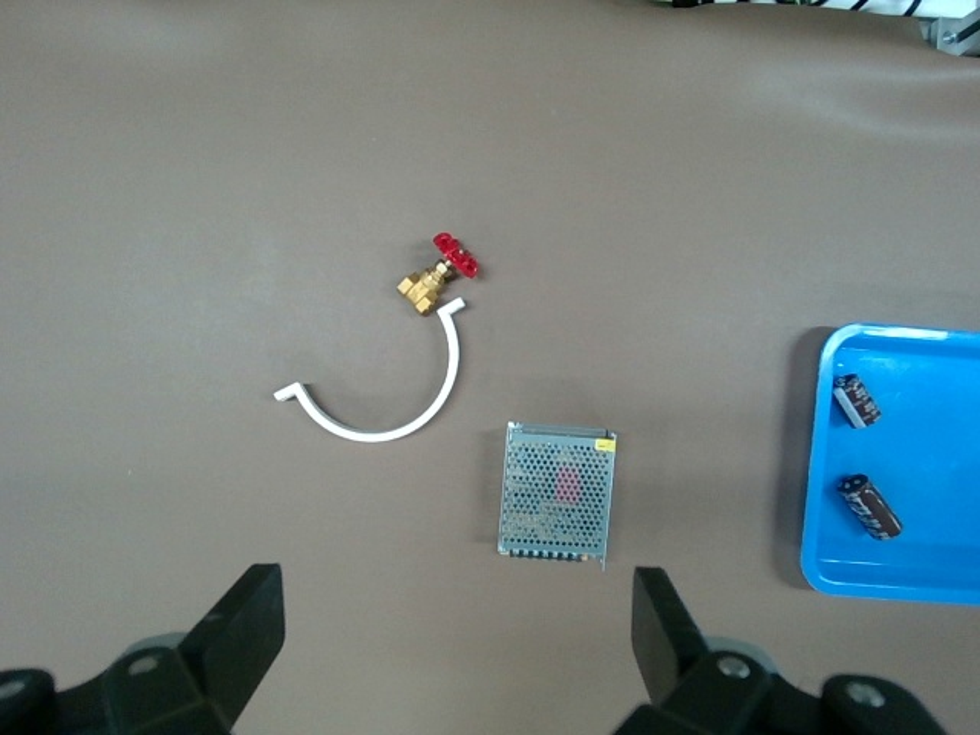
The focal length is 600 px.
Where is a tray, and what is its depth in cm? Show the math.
Location: (818, 460)
Edge pixels: (888, 600), (907, 328)
Apparent span = sqrt((907 - 888)^2 + (600 - 328)^2) = 273 px
Actual span: about 26.4 cm
Depth = focal length * actual span / apparent span = 600 * 26.4 / 273 = 58.0 cm
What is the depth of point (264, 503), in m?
0.579
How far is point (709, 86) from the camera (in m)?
0.579
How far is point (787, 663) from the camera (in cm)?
59.8
